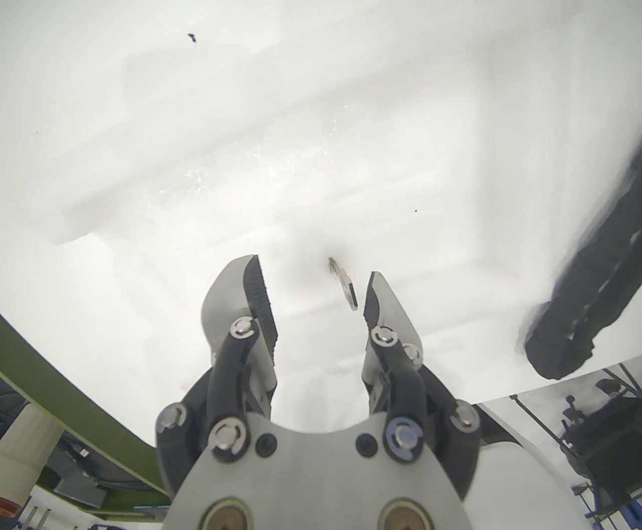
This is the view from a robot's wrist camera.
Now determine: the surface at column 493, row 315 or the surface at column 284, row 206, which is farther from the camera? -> surface at column 493, row 315
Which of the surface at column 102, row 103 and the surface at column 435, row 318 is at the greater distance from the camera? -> surface at column 435, row 318
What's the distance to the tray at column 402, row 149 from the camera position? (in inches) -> 5.0
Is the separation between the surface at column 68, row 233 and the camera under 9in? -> yes
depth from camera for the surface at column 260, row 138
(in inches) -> 4.9
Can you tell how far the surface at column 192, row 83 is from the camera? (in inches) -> 4.6
